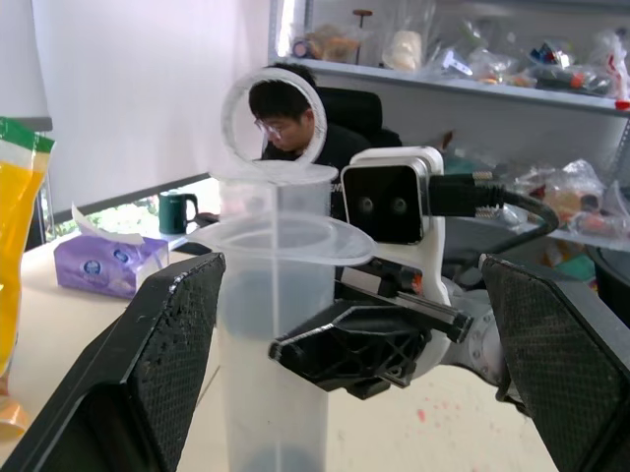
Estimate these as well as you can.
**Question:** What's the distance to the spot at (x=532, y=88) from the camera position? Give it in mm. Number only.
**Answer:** 1219

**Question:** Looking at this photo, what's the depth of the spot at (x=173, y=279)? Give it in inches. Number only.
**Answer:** 3.0

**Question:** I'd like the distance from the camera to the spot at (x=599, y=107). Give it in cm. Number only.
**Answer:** 120.7

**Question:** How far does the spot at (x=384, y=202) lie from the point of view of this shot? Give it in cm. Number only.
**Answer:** 18.4

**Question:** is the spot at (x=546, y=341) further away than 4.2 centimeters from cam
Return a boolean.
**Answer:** true

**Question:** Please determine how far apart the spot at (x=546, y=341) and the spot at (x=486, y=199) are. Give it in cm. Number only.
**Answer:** 11.9

